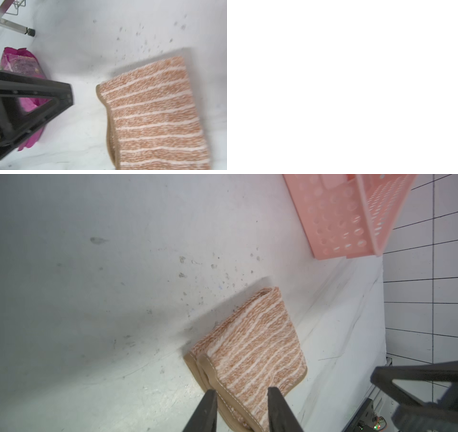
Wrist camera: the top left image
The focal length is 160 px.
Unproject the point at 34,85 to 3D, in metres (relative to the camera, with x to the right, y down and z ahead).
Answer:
(-0.074, 0.001, 0.166)

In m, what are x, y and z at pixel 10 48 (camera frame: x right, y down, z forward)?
(-0.210, -0.069, 0.370)

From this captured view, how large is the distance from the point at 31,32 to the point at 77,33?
0.156 meters

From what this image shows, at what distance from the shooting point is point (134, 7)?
0.226 meters

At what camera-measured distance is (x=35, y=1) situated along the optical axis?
0.410 m

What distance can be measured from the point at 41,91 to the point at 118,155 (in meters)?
0.130

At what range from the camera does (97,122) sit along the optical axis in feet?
0.863

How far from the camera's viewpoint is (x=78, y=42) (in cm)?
30.3

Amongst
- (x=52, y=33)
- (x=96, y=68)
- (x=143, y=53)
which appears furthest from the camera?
(x=52, y=33)

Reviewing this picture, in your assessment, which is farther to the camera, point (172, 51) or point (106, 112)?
point (106, 112)

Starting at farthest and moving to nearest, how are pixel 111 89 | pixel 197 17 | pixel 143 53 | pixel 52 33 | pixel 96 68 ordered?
pixel 52 33, pixel 96 68, pixel 111 89, pixel 143 53, pixel 197 17

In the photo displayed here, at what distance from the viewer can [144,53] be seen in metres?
0.212

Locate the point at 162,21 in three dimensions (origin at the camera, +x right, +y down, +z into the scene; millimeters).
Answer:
(61, -72, 198)

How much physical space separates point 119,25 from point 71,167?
24.8 centimetres

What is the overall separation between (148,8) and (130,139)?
163 millimetres

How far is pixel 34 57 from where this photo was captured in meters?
0.390

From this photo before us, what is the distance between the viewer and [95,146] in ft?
0.867

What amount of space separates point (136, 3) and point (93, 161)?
9.17 inches

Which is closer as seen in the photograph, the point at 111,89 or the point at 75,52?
the point at 111,89

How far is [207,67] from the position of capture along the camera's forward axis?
16.2cm

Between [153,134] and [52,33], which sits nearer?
[153,134]

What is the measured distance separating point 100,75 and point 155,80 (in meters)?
0.102

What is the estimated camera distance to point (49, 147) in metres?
0.351
